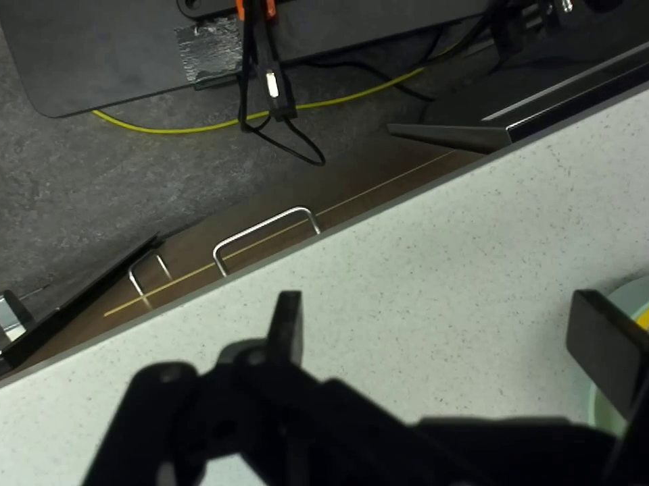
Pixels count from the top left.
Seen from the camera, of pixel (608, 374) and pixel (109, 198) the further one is pixel (109, 198).
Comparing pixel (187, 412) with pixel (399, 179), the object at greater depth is pixel (399, 179).
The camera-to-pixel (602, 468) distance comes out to 0.081 m.
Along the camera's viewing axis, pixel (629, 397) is 0.125 m out.
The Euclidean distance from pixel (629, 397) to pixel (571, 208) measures 0.284 m.
